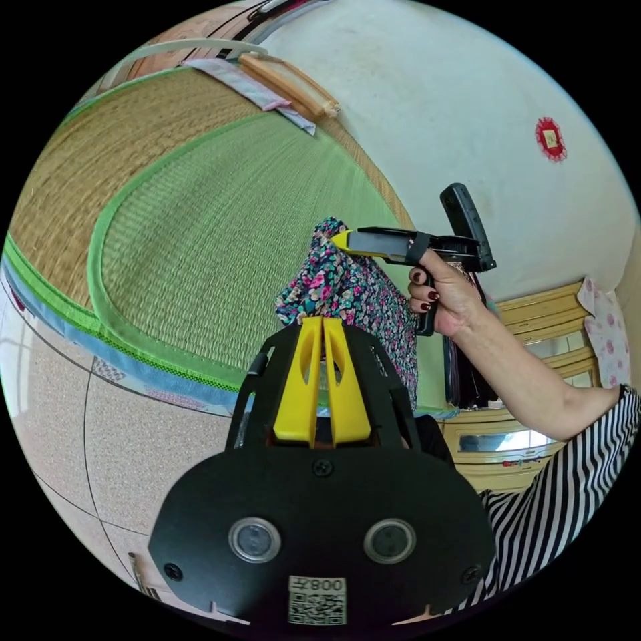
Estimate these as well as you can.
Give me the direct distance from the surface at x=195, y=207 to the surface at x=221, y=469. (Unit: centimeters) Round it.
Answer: That's roughly 25 cm.
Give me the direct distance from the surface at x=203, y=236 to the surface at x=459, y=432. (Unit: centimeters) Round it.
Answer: That's roughly 204 cm.
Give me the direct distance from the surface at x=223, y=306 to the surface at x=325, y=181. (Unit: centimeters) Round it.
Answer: That's roughly 40 cm.
